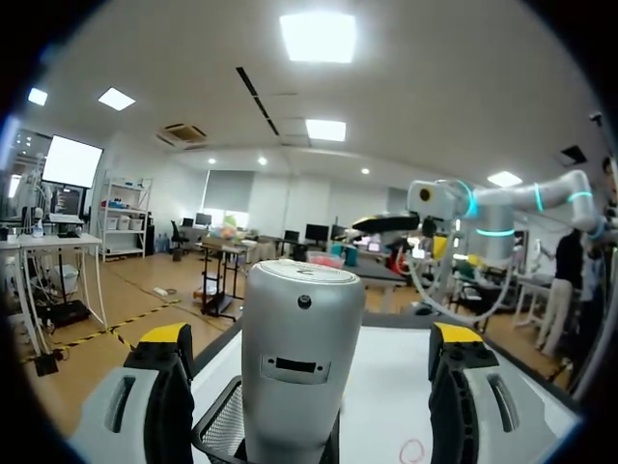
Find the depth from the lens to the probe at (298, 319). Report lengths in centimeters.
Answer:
6.2 centimeters.
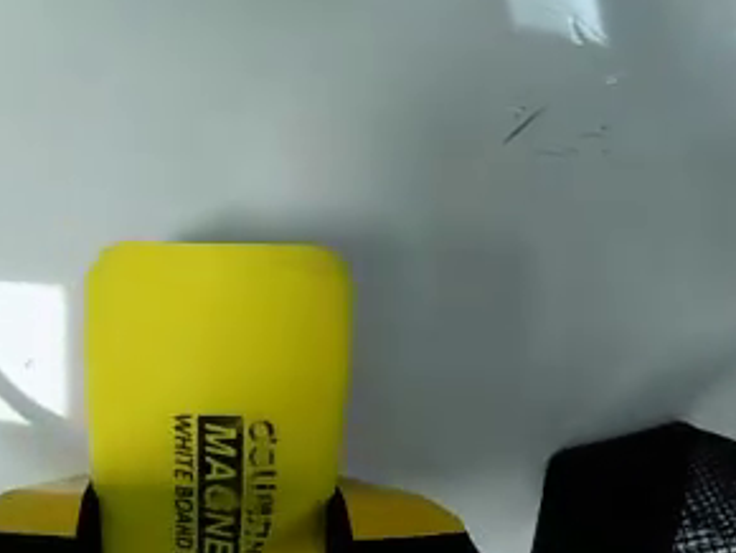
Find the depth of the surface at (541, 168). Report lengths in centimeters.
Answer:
16.0 centimeters.
